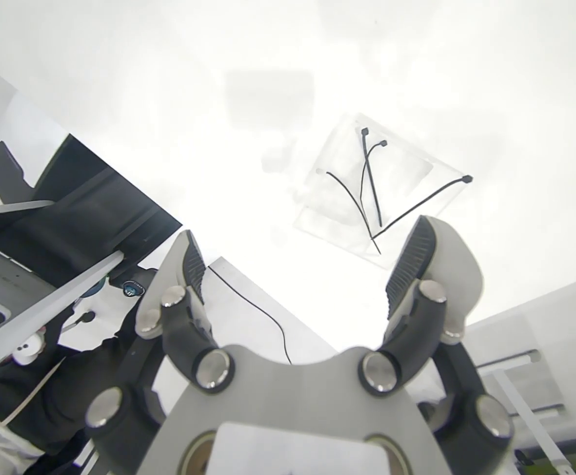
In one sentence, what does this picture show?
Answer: It shows an open robot gripper over a white surface where a few black strips resembling cable ties lie on or in something clear and square.
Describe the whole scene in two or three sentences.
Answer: A two-fingered gripper with grey and black parts is open above a bright white surface. Ahead of it, several thin black ties that look like cable ties lie on or in a clear, see-through square item. A dark panel and some other equipment are at the left, and a thin black cable runs near the gripper.
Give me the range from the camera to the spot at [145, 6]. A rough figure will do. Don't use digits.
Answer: one hundred thirty-six millimetres
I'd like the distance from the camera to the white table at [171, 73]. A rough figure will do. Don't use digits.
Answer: one hundred fifty-six millimetres
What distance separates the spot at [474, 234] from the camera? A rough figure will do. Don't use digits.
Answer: two hundred five millimetres
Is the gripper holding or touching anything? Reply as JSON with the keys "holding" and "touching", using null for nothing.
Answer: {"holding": null, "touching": null}
